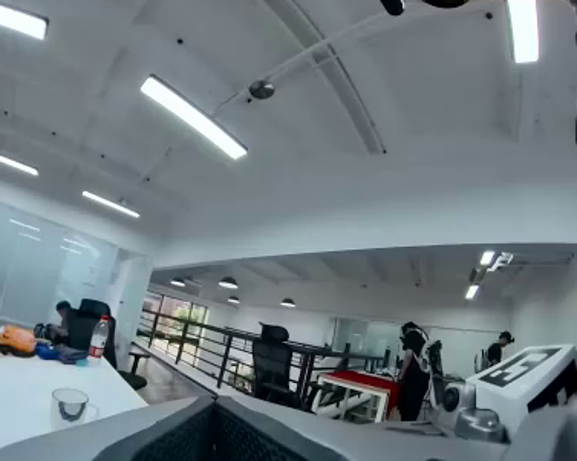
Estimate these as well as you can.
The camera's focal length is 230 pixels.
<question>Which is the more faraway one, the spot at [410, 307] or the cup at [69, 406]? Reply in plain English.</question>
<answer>The spot at [410, 307] is farther.</answer>
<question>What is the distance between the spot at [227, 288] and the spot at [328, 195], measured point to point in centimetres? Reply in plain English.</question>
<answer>That's roughly 339 cm.</answer>
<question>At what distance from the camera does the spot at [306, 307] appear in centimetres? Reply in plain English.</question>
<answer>513 cm or so.</answer>
